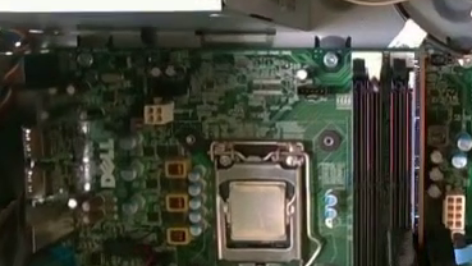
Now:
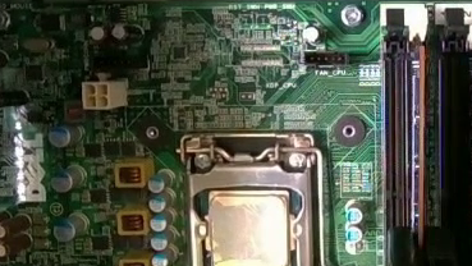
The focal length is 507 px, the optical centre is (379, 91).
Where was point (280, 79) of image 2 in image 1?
[280, 104]
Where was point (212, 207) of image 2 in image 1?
[232, 193]
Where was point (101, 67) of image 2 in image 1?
[156, 93]
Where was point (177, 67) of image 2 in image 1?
[208, 94]
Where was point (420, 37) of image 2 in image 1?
[376, 78]
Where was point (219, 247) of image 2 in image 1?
[236, 220]
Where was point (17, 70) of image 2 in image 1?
[96, 95]
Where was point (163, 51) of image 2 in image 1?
[198, 83]
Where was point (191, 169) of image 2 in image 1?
[217, 166]
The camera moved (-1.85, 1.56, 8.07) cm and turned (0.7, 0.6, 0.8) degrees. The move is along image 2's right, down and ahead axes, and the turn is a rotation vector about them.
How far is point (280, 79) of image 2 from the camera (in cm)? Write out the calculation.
In image 1: (280, 104)
Lens distortion: small
Corrected for the turn = (280, 104) rotated by (-0.7, -0.6, -0.8) degrees = (275, 112)
Parallax in y = 112 − 79 = 33 px
Pixels from centre = 112 − 91 = 21 px
Depth = (focal length × move down − pixels from centre × move ahead) / parallax = (507 × 1.56 − 21 × 8.07) / 33 = (790.92 − 169.47) / 33 = 621.45 / 33 = 18.8 cm
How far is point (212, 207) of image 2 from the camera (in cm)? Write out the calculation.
In image 1: (232, 193)
Lens distortion: small
Corrected for the turn = (232, 193) rotated by (-0.7, -0.6, -0.8) degrees = (227, 202)
Parallax in x = 227 − 212 = 15 px
Pixels from centre = 227 − 379 = -152 px
Depth = (focal length × move right − pixels from centre × move ahead) / parallax = (507 × (-1.85) − (-152) × 8.07) / 15 = (-937.95 − (-1226.64)) / 15 = 288.69 / 15 = 19.2 cm
